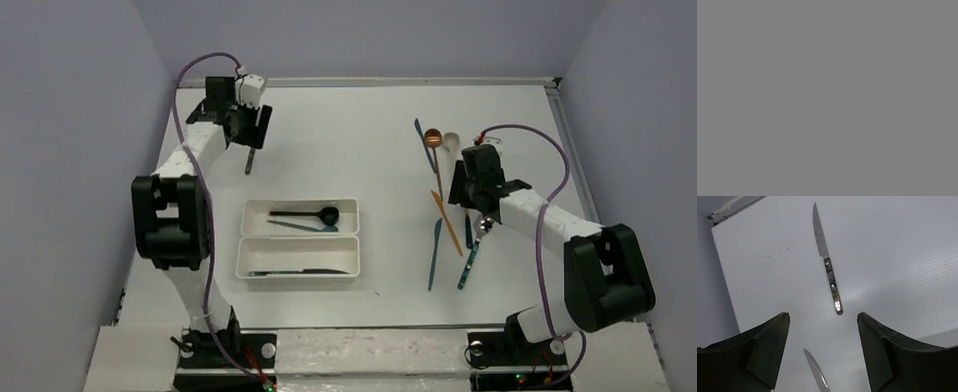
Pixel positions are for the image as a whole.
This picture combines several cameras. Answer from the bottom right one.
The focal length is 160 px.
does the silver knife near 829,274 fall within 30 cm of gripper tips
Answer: yes
